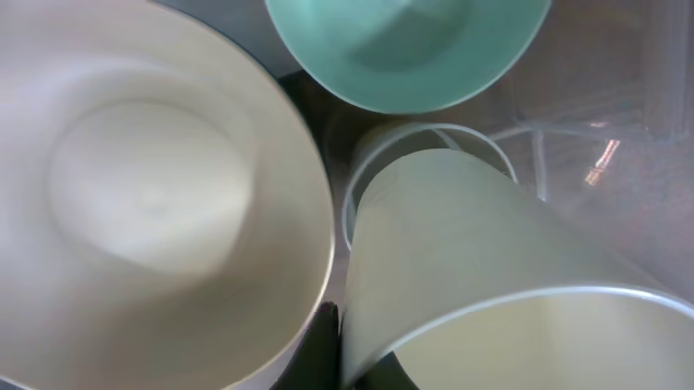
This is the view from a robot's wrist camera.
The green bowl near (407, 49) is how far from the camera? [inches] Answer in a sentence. From where the picture was taken, the green bowl near (407, 49) is about 7.4 in away.
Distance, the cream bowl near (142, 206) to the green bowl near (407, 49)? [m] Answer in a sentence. In the real scene, the cream bowl near (142, 206) and the green bowl near (407, 49) are separated by 0.176 m, point to point.
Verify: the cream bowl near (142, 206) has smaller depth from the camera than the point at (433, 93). No
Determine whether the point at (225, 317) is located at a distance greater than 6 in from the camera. Yes
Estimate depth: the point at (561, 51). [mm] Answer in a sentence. The point at (561, 51) lies at roughly 219 mm from the camera.
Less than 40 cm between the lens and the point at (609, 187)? Yes
